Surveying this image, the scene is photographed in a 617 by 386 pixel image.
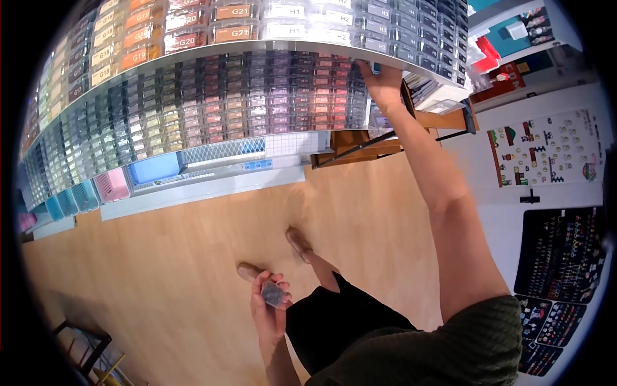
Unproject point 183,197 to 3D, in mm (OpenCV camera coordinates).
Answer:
(-769, 33, 933)

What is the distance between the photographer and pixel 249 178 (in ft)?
3.419

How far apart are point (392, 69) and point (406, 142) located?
0.142 metres

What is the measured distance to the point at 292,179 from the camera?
1151 millimetres

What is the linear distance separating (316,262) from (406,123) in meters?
0.806

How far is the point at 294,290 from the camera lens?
1053mm

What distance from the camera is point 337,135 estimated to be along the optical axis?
0.922 m

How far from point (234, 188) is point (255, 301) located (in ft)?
2.735

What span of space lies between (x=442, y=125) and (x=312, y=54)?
0.437m

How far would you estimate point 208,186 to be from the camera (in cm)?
98.6

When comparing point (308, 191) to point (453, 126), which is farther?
point (308, 191)

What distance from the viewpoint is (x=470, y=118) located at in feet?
1.820

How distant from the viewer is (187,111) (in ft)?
0.947

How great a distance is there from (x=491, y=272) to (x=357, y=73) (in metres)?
0.436

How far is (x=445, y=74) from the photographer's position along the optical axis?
0.197 meters

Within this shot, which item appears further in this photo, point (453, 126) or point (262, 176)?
point (262, 176)

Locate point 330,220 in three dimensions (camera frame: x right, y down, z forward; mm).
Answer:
(78, 184, 1258)

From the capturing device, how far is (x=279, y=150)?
0.650 meters

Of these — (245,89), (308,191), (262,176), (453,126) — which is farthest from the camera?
(308,191)

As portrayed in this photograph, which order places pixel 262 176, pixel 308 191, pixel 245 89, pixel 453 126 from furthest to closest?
pixel 308 191
pixel 262 176
pixel 453 126
pixel 245 89

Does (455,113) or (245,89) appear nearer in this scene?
(245,89)

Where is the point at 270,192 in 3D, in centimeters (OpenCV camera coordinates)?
(-27.9, 0.4, 111.8)

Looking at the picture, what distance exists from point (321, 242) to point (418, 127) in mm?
1029
